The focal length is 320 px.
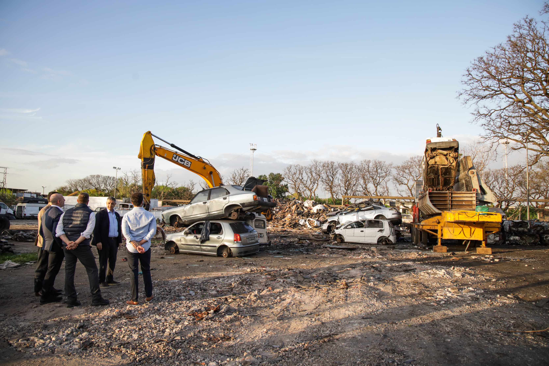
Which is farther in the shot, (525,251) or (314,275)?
(525,251)

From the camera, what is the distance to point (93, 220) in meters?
5.62

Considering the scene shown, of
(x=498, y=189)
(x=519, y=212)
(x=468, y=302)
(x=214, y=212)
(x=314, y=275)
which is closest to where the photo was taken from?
(x=468, y=302)

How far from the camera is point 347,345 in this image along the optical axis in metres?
4.14

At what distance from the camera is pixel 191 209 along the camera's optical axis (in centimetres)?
1319

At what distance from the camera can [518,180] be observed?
38.4 metres

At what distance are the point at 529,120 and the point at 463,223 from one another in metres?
5.35

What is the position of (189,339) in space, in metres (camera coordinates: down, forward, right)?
(2.10, 4.35, -1.14)

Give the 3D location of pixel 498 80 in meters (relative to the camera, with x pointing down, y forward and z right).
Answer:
(-4.41, 13.91, 9.64)

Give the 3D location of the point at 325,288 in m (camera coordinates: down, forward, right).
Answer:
(2.28, 6.98, 1.10)

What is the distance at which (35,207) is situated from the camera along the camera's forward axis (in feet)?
111

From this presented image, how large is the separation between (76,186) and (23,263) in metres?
68.3

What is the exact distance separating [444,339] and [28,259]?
1139 cm

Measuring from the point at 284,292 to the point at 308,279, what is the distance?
54.3 inches

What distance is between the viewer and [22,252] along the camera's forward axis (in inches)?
471

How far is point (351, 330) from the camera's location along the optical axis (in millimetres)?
4680

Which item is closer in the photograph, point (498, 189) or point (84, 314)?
point (84, 314)

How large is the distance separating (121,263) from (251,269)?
413cm

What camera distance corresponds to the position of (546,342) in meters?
4.28

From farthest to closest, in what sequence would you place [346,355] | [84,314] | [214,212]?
[214,212]
[84,314]
[346,355]

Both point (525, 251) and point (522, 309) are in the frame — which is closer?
point (522, 309)

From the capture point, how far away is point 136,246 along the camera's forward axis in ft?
17.6

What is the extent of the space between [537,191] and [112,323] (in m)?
43.4
